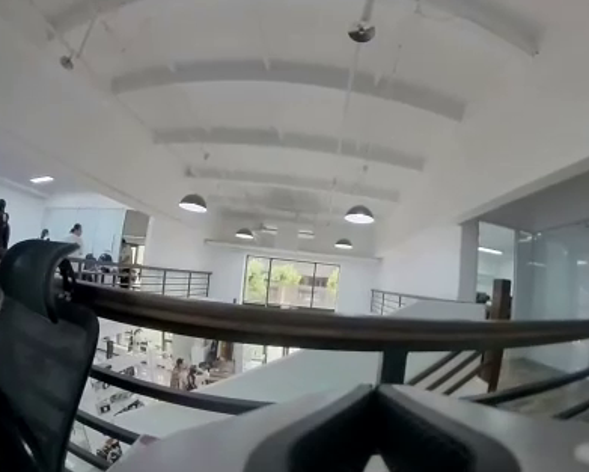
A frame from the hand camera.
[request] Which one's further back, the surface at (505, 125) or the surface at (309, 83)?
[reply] surface at (309, 83)
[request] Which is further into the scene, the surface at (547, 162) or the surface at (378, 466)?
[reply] surface at (547, 162)
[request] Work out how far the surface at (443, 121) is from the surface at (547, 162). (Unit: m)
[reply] 1.98
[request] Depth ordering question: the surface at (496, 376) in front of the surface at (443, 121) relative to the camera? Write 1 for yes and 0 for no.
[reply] 1
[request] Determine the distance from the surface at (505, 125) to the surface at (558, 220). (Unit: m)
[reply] 1.87
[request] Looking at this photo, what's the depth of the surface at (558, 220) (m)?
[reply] 1.93
